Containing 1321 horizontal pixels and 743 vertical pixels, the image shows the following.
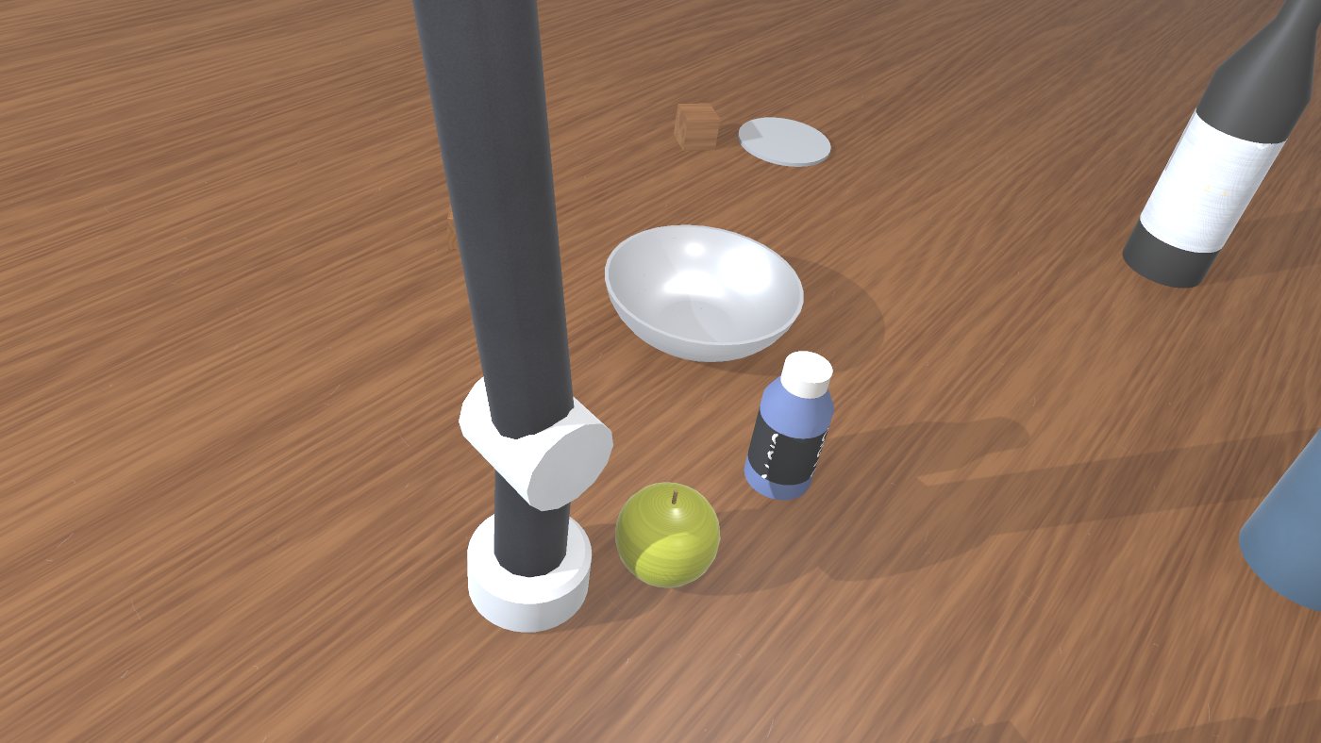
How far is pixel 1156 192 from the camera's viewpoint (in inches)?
35.20

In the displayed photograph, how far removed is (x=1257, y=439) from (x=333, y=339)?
70.9 cm

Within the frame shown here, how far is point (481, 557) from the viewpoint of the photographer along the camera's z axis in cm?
54.4

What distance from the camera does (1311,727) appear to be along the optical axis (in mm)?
566

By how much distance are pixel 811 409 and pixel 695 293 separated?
22.9cm

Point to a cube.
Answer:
(696, 126)

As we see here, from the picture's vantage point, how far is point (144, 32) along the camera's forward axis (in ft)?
3.45

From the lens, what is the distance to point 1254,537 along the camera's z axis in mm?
654

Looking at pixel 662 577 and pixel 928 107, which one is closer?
pixel 662 577

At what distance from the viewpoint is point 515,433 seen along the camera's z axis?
1.514 feet

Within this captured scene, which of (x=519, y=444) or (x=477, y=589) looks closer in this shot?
(x=519, y=444)

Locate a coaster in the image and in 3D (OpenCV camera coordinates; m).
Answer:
(784, 141), at (0.131, -0.242, 1.028)

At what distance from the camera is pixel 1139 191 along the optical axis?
1.05 meters

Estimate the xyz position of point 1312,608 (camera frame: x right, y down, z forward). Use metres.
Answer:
(0.423, 0.154, 0.634)

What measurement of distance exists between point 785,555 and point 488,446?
228 mm

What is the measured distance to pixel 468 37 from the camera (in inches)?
12.36

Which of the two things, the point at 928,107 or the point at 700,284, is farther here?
the point at 928,107

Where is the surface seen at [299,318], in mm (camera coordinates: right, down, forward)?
(-271, -40, 731)

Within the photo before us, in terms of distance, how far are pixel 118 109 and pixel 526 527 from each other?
69.1cm
